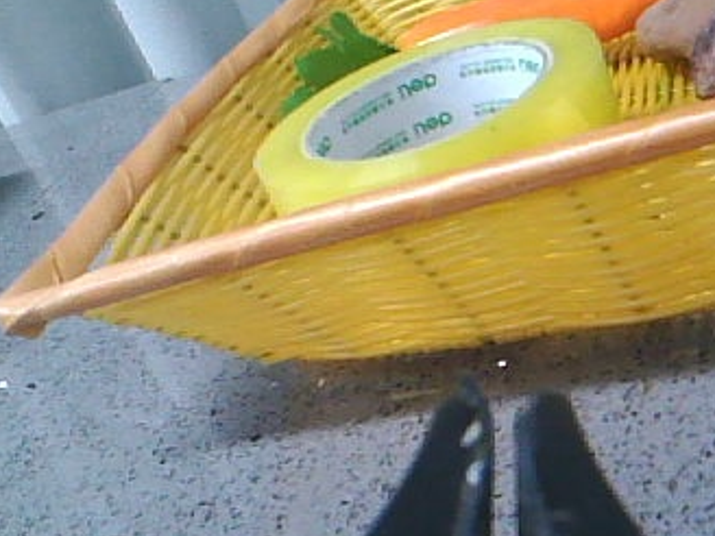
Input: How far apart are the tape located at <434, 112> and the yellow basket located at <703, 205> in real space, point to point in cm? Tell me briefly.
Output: Around 15.6 cm.
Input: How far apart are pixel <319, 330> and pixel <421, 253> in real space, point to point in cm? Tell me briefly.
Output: Around 5.3 cm.
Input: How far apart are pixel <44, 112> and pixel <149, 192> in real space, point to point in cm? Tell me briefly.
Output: Around 50.1 cm.
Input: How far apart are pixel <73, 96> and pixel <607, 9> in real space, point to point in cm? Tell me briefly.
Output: Around 50.8 cm.
